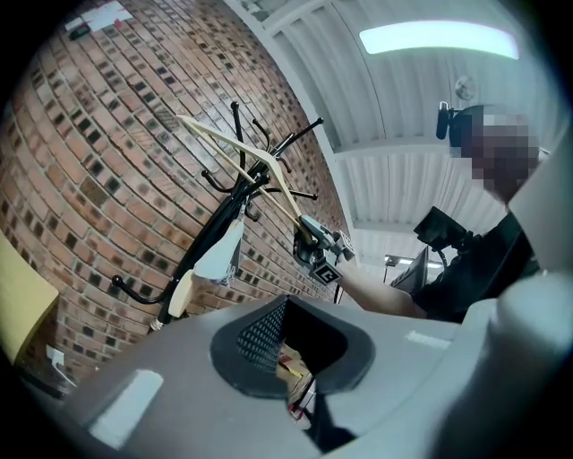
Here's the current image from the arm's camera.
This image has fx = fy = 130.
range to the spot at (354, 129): 119.3 centimetres
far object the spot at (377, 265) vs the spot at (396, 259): The spot at (377, 265)
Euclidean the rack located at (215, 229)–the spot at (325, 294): 169.3 centimetres
